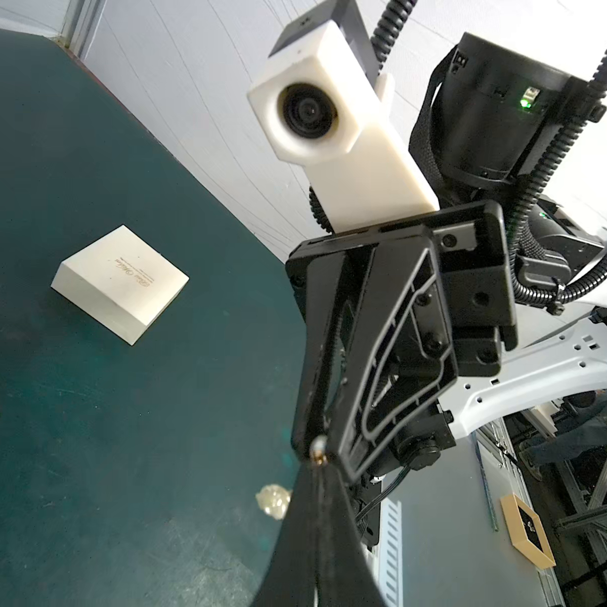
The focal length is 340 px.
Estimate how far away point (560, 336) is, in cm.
39.7
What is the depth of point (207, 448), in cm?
33.7
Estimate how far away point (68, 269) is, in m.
0.311
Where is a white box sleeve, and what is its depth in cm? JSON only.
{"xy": [120, 284], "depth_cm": 33.8}
